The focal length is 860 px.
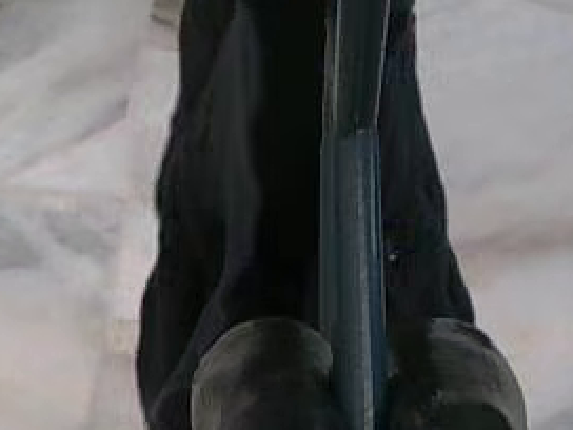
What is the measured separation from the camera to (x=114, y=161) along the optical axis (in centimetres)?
99.7

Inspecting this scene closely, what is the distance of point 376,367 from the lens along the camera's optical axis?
80 millimetres

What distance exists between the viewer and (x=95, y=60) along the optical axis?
1.075 meters

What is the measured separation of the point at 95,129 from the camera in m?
1.020

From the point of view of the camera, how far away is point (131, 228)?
951 mm

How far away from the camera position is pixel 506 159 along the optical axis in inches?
39.64

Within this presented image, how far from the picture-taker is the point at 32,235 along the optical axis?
94.6 centimetres

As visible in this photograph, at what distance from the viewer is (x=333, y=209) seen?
0.310 feet

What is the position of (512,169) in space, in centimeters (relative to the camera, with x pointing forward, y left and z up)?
(100.0, -26.1, 5.0)

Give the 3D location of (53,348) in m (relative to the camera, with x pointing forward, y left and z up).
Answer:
(0.877, 0.241, -0.139)

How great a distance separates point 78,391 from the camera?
2.805 ft
